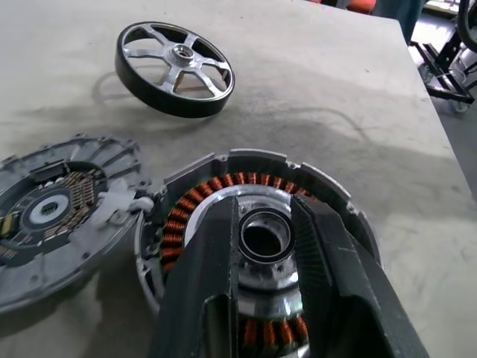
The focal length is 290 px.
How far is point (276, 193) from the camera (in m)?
0.131
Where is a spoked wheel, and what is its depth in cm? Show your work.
Location: (188, 54)
Edge pixels: (117, 42), (227, 97)
Span in the image = √((227 − 117)² + (97 − 42)²) = 123 px
Physical span ≈ 8.2 cm
Depth = focal length × physical span ÷ span in the image = 290 × 8.2 ÷ 123 = 19.3 cm
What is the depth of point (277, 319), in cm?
9.6
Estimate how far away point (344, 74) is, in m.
0.293
